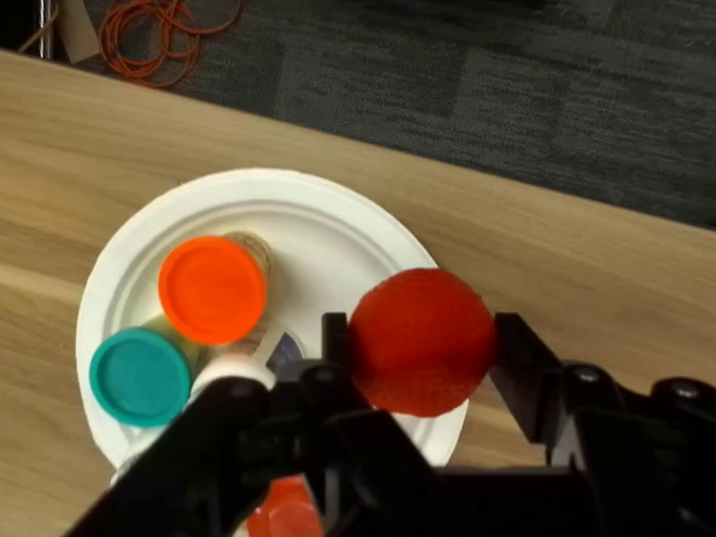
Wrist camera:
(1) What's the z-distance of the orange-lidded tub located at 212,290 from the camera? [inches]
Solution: Roughly 9.8 inches.
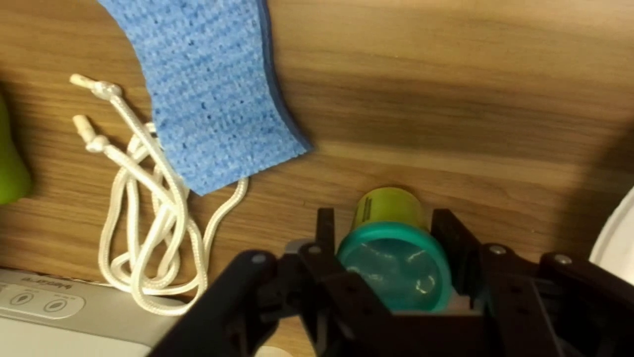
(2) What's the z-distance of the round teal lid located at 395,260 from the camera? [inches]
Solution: Roughly 6.1 inches.
